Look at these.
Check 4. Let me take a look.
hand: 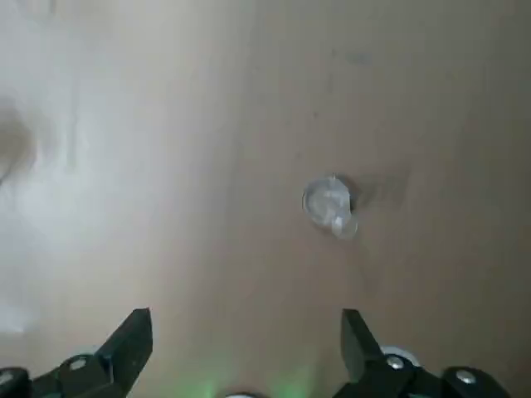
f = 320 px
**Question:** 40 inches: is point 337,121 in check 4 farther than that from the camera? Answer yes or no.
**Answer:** no

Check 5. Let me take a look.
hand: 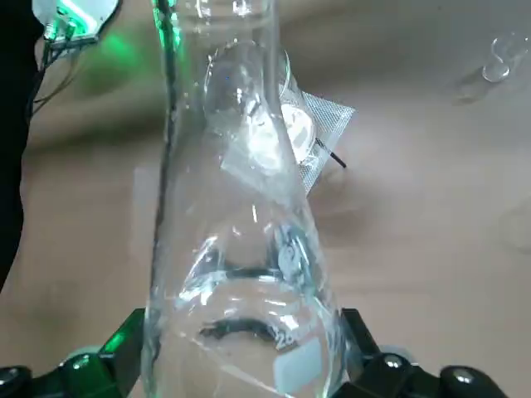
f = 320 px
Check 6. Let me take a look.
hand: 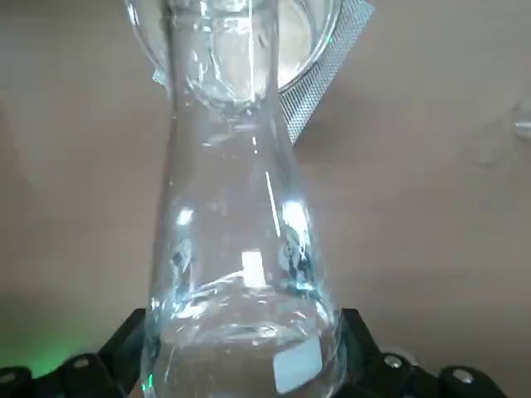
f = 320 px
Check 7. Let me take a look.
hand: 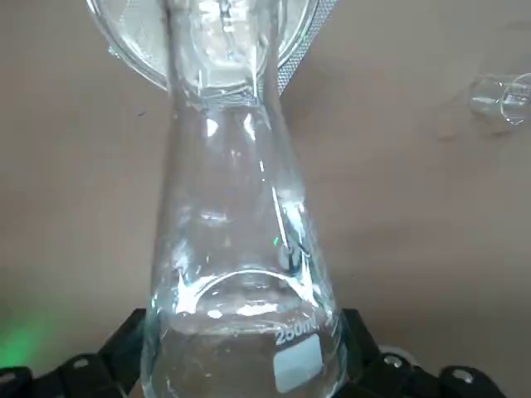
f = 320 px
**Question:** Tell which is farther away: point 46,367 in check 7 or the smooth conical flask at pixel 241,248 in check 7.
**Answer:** Point 46,367 in check 7 sits farther back.

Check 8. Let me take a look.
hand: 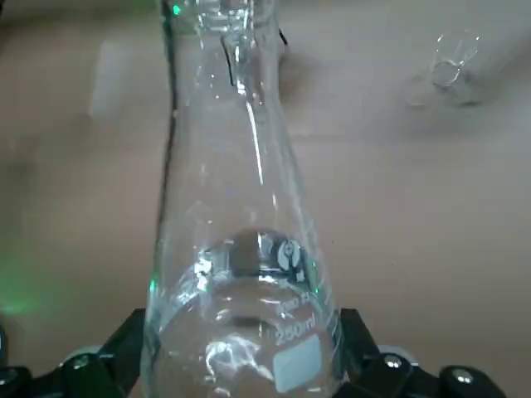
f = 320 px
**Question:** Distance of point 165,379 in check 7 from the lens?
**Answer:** The camera is 5.3 inches from point 165,379 in check 7.

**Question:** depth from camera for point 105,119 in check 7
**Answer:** 14.7 inches from the camera.

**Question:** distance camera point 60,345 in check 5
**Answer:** Roughly 23.0 inches from the viewpoint.

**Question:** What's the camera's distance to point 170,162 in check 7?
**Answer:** 14.1 inches from the camera.

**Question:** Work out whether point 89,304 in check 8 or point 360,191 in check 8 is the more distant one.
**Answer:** Point 89,304 in check 8 is deeper.

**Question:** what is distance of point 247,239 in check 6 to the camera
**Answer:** Maybe 10.4 inches.

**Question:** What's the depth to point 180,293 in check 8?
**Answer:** Depth: 7.2 inches.

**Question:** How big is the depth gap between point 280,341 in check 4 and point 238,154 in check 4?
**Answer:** Looks like 3.5 inches.

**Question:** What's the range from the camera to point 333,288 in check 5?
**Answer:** Depth: 17.4 inches.

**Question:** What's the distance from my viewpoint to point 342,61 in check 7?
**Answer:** I'd estimate 14.4 inches.

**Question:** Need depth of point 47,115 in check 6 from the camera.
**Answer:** 15.7 inches or so.

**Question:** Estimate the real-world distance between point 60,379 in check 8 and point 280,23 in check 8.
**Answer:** Somewhere around 23.2 inches.

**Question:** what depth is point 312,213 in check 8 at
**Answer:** Approximately 18.2 inches.

